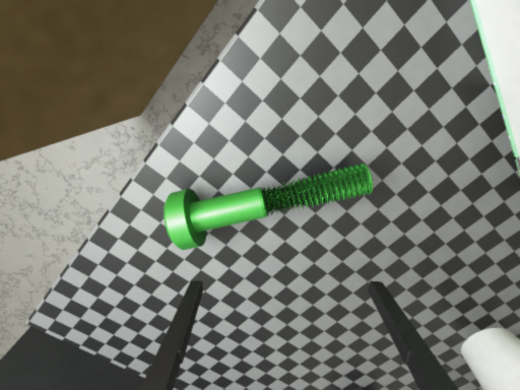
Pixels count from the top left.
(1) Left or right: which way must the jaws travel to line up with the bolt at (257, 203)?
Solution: Should be left.
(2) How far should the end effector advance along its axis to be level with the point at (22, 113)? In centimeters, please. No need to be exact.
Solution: 24 cm or so.
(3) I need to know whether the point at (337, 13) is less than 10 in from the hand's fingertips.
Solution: Yes.
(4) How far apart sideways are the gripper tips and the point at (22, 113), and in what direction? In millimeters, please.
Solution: Looks like 301 mm to the left.
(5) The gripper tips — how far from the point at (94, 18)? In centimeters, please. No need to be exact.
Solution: It's 38 cm.
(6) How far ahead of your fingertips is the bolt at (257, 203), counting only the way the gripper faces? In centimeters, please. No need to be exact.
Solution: 5 cm from the fingertips.
